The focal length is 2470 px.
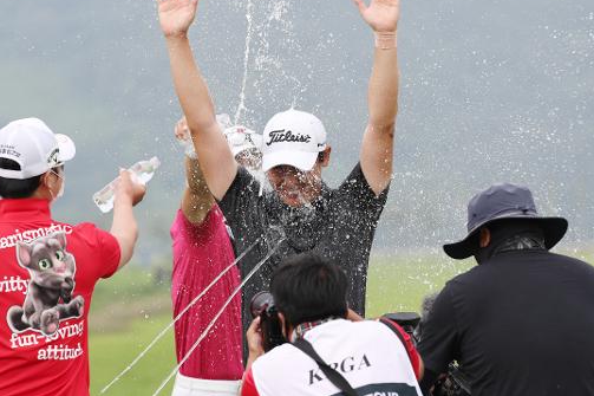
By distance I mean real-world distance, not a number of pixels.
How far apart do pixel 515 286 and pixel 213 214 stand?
126 inches

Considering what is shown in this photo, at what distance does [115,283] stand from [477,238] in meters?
33.1

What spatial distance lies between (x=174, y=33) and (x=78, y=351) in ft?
4.51

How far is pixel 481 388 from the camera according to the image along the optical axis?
302 inches

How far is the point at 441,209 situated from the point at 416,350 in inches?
412

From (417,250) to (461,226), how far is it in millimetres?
762

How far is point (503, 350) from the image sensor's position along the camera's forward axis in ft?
24.7

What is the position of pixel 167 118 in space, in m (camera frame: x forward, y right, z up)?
(48.55, -2.56, 1.56)

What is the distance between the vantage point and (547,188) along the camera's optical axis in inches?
1572

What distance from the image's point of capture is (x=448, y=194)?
105ft

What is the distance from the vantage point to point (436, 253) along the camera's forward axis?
71.7 ft

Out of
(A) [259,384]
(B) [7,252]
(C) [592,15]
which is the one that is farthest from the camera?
(C) [592,15]

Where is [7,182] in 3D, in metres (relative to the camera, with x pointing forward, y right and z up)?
(8.24, -0.97, 0.05)

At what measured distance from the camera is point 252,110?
33973 mm

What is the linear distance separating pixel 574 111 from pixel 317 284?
4148cm

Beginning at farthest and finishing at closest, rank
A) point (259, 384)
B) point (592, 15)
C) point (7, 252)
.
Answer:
point (592, 15) > point (7, 252) > point (259, 384)

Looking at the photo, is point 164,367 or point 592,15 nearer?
point 164,367

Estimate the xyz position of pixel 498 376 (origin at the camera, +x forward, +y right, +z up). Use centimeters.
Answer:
(755, 62, -55)

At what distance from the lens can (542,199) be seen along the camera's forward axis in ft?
102

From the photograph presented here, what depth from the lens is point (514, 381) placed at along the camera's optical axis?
7509mm

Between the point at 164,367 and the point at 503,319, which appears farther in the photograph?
the point at 164,367

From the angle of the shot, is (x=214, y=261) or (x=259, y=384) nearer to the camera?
(x=259, y=384)

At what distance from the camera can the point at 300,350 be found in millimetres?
6709
